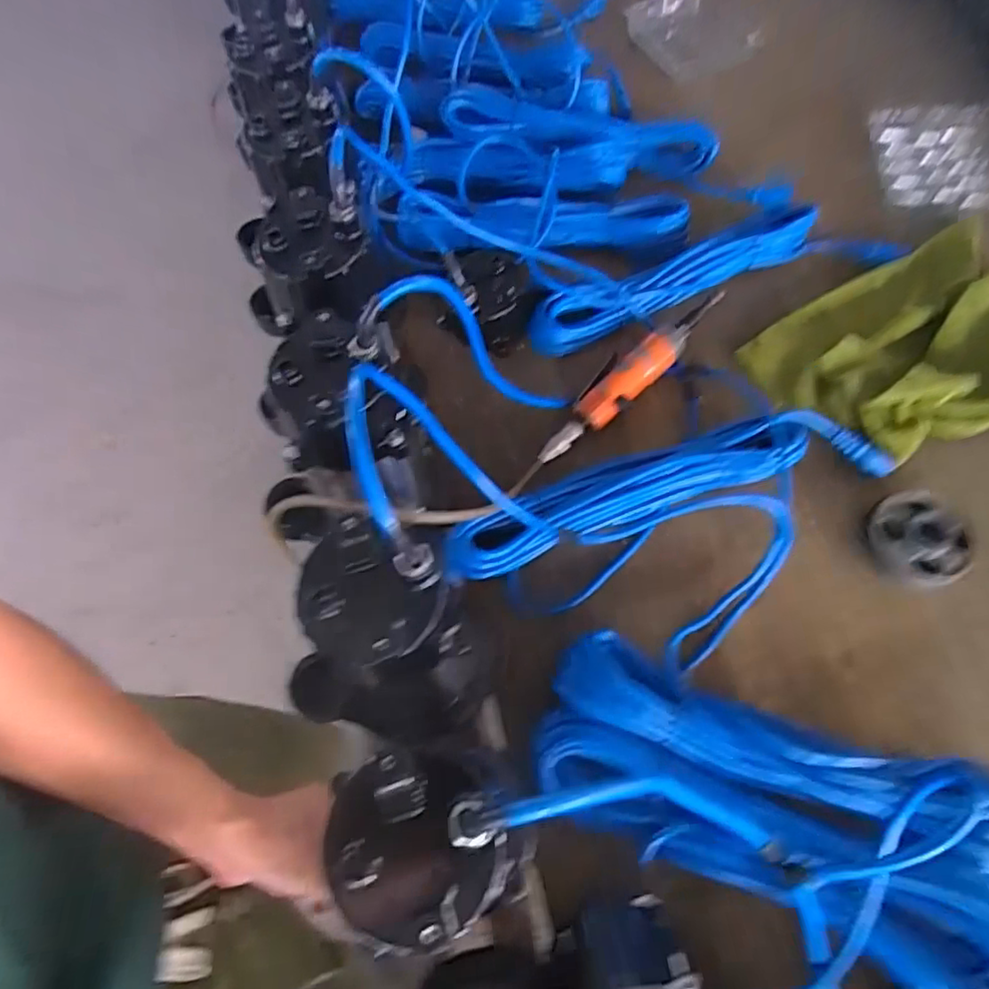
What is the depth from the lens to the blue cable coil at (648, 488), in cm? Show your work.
Opposite edges: (445, 557), (809, 434)
Actual size across the line of sight: about 36.0 cm
Size in pixels = sqrt((809 - 445)^2 + (557 - 434)^2) = 384 px
Focal length: about 610 px
Distance from the camera = focal length * actual size / size in pixels = 610 * 36.0 / 384 = 57.2 cm
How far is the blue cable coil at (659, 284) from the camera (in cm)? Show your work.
Opposite edges: (530, 337), (818, 215)
Actual size across the line of sight: about 35.5 cm
Size in pixels = sqrt((818 - 530)^2 + (337 - 215)^2) = 313 px
Distance from the camera = focal length * actual size / size in pixels = 610 * 35.5 / 313 = 69.2 cm
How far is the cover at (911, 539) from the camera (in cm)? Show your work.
Opposite edges: (864, 539), (973, 539)
Actual size across the line of sight: about 10.0 cm
Size in pixels = 973 - 864 = 109 px
Distance from the camera = focal length * actual size / size in pixels = 610 * 10.0 / 109 = 56.0 cm
